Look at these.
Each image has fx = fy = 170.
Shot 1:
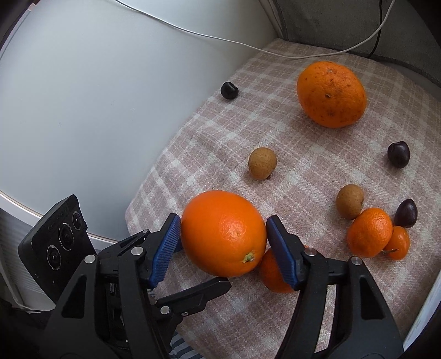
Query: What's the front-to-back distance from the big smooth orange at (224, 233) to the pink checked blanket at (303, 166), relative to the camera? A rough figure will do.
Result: 49 mm.
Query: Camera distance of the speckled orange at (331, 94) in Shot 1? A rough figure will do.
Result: 109 mm.
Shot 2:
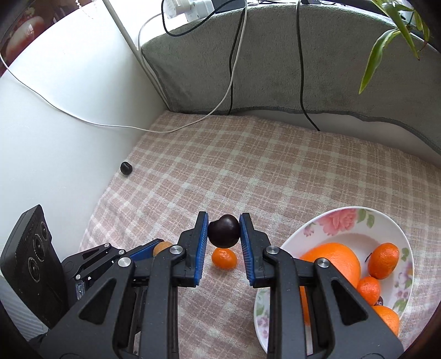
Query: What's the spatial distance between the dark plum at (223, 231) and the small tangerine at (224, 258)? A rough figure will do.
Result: 69 mm.
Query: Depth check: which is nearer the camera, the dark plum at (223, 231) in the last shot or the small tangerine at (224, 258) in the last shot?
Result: The dark plum.
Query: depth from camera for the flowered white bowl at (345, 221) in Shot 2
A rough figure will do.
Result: 134 mm.
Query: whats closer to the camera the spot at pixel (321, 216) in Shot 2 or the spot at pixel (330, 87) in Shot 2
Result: The spot at pixel (321, 216) in Shot 2.
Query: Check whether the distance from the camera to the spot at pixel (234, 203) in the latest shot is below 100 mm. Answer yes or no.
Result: No.
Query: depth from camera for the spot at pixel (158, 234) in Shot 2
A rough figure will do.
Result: 224 mm.
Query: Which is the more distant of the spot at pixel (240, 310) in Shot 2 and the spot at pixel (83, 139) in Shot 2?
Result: The spot at pixel (83, 139) in Shot 2.
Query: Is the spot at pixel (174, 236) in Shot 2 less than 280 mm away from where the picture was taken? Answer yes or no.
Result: Yes.
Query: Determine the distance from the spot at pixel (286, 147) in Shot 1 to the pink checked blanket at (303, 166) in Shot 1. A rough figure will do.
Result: 28 mm.
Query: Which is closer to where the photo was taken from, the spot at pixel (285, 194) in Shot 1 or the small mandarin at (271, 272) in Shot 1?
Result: The small mandarin at (271, 272) in Shot 1.
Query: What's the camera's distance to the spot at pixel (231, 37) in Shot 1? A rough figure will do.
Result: 233 mm.
